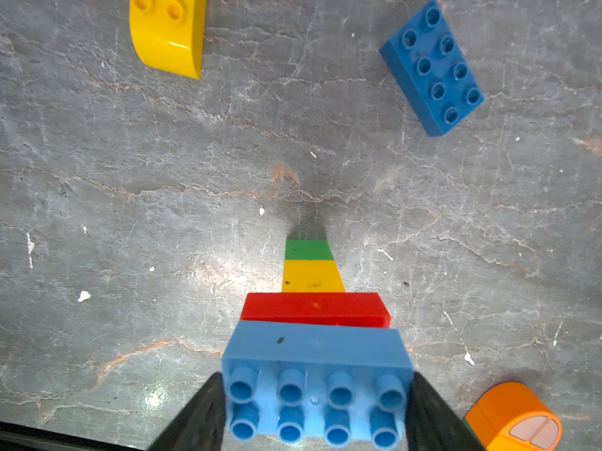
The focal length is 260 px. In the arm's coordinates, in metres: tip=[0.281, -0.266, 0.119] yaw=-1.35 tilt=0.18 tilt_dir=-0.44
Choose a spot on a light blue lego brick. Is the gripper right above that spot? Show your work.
Light blue lego brick: pixel (314, 344)
Where the gripper would land: (316, 381)
Offset right in the picture ≈ -0.001 m
Offset up in the picture ≈ 0.016 m
Picture right, in the arm's axes = (cos(yaw), sin(yaw)) = (cos(-1.35), sin(-1.35)) = (0.219, -0.976)
Picture up, in the arm's axes = (-sin(yaw), cos(yaw)) = (0.976, 0.219)
Move = offset right × picture right + offset up × picture up = -0.001 × (0.219, -0.976) + 0.016 × (0.976, 0.219) = (0.015, 0.004) m
New position = tip + move = (0.281, -0.266) + (0.015, 0.004) = (0.296, -0.262) m
Length of the move = √(0.015² + 0.004²) = 0.016 m
Lined up (within 0.02 m)? 0.016 < 0.02, so yes
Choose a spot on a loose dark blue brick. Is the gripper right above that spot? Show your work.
Loose dark blue brick: pixel (431, 68)
Where the gripper would land: (316, 381)
Offset right in the picture ≈ 0.078 m
Offset up in the picture ≈ 0.117 m
Picture right, in the arm's axes = (cos(yaw), sin(yaw)) = (cos(-1.35), sin(-1.35)) = (0.219, -0.976)
Picture up, in the arm's axes = (-sin(yaw), cos(yaw)) = (0.976, 0.219)
Move = offset right × picture right + offset up × picture up = 0.078 × (0.219, -0.976) + 0.117 × (0.976, 0.219) = (0.131, -0.051) m
New position = tip + move = (0.281, -0.266) + (0.131, -0.051) = (0.412, -0.317) m
Length of the move = √(0.131² + (-0.051)²) = 0.141 m
Lined up (within 0.02 m)? 0.141 ≥ 0.02, so no
